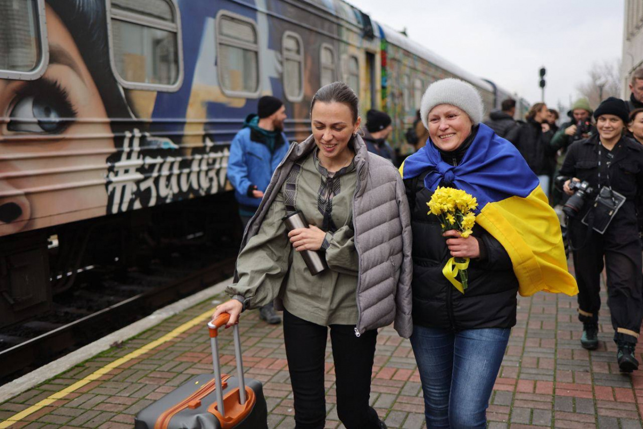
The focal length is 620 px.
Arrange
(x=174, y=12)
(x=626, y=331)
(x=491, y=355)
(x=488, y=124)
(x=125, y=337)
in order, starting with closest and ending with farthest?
(x=491, y=355) → (x=626, y=331) → (x=125, y=337) → (x=174, y=12) → (x=488, y=124)

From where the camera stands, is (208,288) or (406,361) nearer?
(406,361)

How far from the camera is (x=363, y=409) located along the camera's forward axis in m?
2.63

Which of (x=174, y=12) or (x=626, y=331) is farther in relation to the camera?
(x=174, y=12)

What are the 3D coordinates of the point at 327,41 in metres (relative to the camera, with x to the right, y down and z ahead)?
(0.10, -2.67, 9.52)

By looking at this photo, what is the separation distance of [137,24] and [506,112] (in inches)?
199

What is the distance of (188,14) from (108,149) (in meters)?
1.85

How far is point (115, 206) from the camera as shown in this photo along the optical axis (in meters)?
5.48

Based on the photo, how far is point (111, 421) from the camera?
11.8ft

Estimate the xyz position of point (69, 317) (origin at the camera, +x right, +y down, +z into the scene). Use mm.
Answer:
(-2306, 939, 5645)

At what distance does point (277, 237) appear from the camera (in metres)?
2.60

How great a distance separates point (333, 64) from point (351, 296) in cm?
778

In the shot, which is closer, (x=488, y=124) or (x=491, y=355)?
(x=491, y=355)

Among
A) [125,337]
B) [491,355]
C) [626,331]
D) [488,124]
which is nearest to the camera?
[491,355]

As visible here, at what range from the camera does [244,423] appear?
7.36 ft

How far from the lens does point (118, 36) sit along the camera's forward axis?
5484mm

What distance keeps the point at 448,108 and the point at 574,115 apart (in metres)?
5.09

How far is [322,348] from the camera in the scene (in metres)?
2.61

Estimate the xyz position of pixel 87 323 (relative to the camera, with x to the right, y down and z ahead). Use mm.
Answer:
(-2015, 937, 5305)

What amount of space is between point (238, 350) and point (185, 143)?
439cm

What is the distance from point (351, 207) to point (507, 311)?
2.40 feet

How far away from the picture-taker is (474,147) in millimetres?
2396

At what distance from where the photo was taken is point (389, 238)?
7.99 feet
